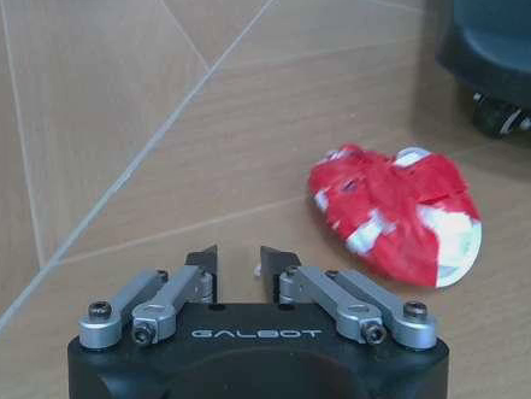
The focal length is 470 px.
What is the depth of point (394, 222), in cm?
22.3
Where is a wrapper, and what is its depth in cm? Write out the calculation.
Pixel: (394, 213)
Endpoints: (321, 212), (481, 220)
Size in the image = √((481 - 321)² + (220 - 212)²) = 160 px
Real size ≈ 7.7 cm
Depth = focal length × real size / size in the image = 470 × 7.7 / 160 = 22.6 cm
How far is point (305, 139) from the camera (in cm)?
30.9
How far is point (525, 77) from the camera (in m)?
0.240
